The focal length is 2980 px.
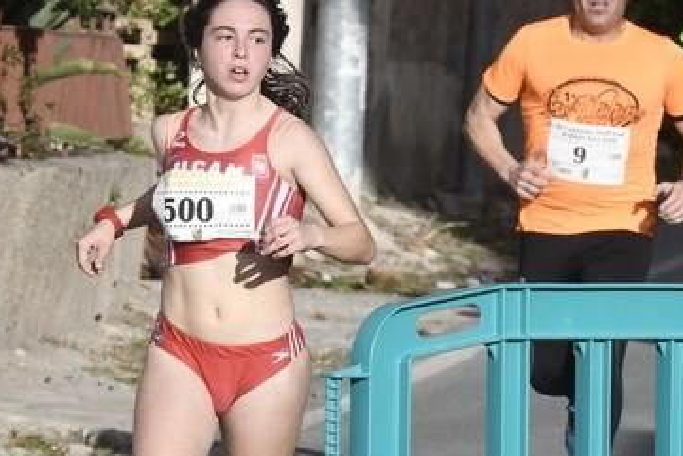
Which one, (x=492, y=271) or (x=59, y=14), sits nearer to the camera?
(x=59, y=14)

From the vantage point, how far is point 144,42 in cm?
2101

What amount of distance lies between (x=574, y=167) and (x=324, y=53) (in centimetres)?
1075

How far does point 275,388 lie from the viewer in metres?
6.69

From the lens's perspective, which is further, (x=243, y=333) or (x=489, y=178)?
(x=489, y=178)

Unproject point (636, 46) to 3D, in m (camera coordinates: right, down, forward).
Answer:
(0.92, -0.57, 9.36)

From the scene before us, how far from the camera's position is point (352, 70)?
20.1 meters

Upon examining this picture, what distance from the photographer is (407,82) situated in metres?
26.0

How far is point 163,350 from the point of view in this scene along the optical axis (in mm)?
6727

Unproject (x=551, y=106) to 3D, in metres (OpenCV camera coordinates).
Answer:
(0.66, -0.38, 9.35)

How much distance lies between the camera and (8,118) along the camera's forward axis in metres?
15.7

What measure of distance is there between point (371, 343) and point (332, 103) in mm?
14940

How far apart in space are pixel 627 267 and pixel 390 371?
14.5 ft

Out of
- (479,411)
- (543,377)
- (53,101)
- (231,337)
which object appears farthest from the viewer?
(53,101)

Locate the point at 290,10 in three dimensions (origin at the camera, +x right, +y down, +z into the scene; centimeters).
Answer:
(-37, -159, 2182)

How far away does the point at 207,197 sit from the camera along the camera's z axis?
6.67 metres

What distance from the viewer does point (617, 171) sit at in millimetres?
9380

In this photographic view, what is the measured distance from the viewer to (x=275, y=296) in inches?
264

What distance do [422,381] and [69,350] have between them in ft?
6.38

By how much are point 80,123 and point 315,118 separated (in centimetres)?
355

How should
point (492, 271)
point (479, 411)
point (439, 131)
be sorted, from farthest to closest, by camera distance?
point (439, 131) → point (492, 271) → point (479, 411)

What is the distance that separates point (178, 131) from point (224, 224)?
0.30 meters

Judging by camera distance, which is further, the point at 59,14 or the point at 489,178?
the point at 489,178
